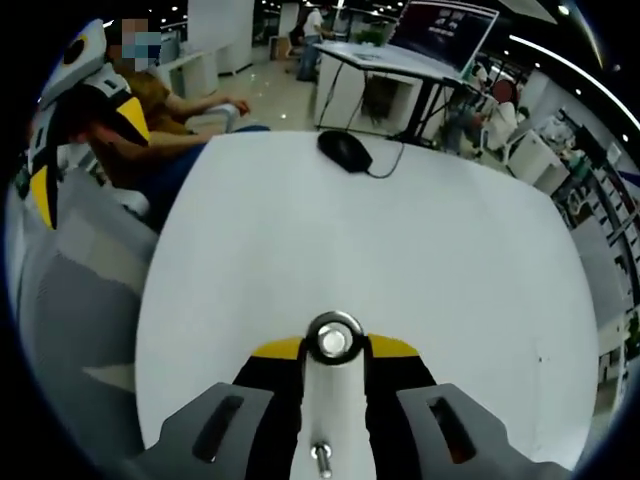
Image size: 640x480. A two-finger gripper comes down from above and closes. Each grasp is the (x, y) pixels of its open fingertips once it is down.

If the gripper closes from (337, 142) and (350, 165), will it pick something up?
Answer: No

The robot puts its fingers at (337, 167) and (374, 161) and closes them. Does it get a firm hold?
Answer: Yes

